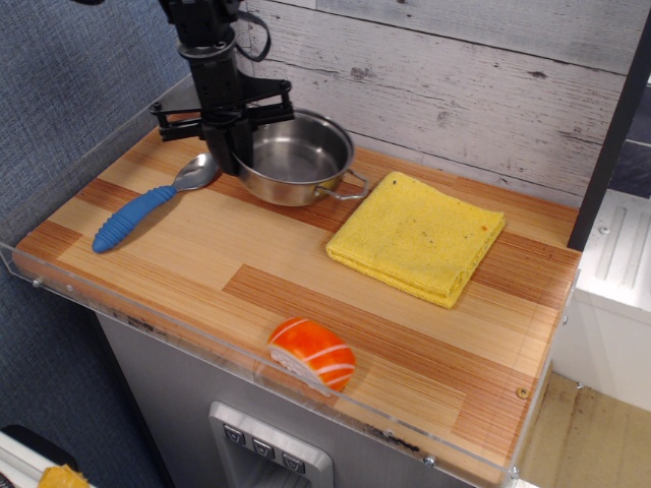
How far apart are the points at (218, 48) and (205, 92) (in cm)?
3.7
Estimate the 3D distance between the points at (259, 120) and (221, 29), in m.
0.079
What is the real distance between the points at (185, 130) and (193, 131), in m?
0.006
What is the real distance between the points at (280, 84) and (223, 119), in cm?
5.0
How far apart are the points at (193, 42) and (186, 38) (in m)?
0.005
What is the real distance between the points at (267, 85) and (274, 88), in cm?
0.7
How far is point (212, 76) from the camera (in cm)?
42.2
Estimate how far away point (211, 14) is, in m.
0.388
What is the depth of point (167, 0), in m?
0.398
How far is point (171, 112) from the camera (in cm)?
44.2
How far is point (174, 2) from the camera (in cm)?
38.4
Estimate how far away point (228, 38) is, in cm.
41.1
